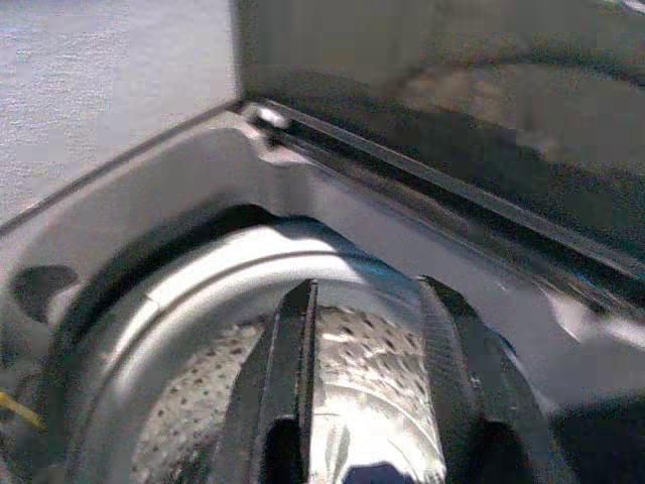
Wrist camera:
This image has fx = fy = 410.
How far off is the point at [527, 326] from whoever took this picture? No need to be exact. about 26 centimetres
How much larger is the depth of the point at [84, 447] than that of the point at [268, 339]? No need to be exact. about 26 centimetres
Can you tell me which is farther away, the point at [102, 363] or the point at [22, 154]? the point at [102, 363]
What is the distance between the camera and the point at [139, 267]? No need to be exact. about 36 centimetres
